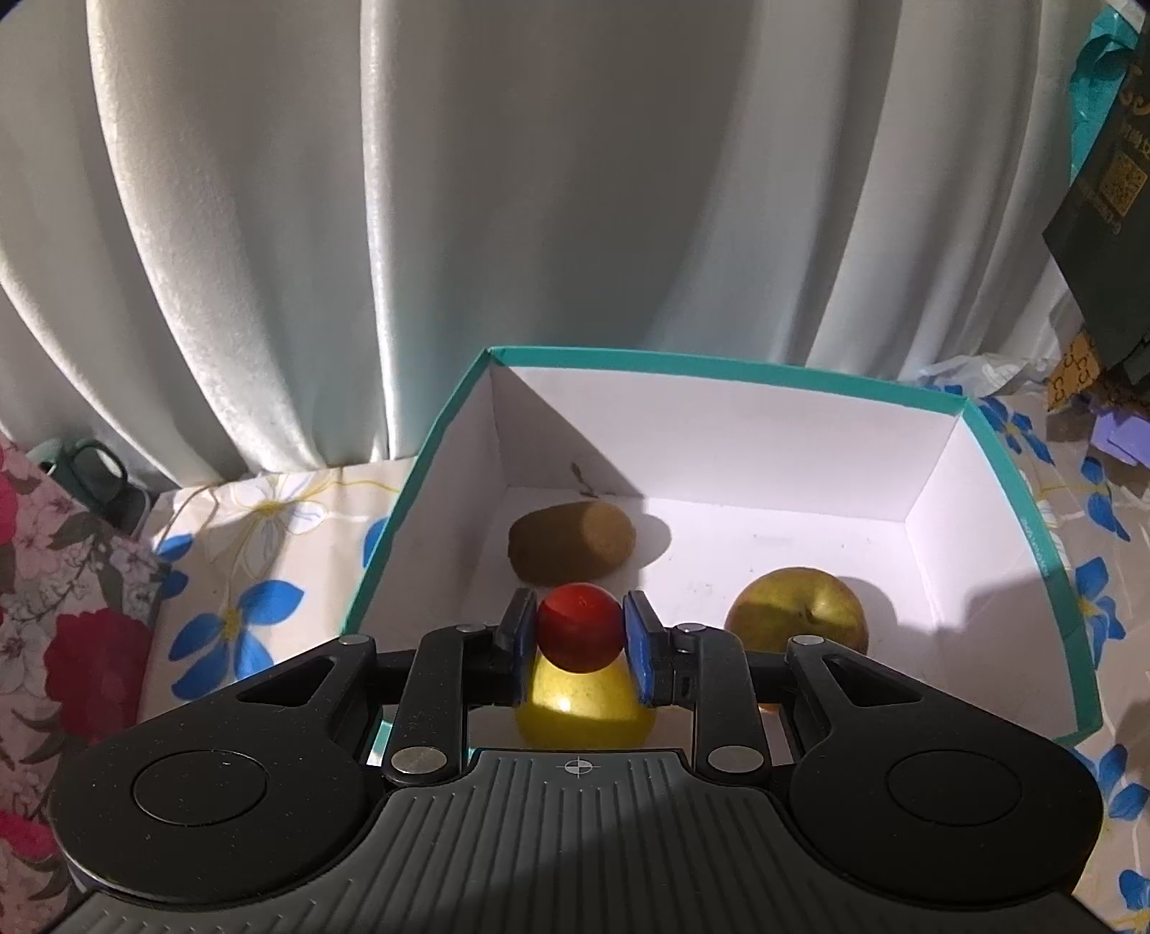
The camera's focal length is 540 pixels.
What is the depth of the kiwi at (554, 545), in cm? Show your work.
True span ~ 7.1 cm
Opposite edges: (507, 553), (635, 533)
Span in pixels = sqrt((635 - 507)**2 + (553 - 533)**2) = 130 px
Depth = focal length * true span / span in pixels = 540 * 7.1 / 130 = 29.5 cm
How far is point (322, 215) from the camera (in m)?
0.251
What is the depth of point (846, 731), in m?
0.062
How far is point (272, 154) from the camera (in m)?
0.214
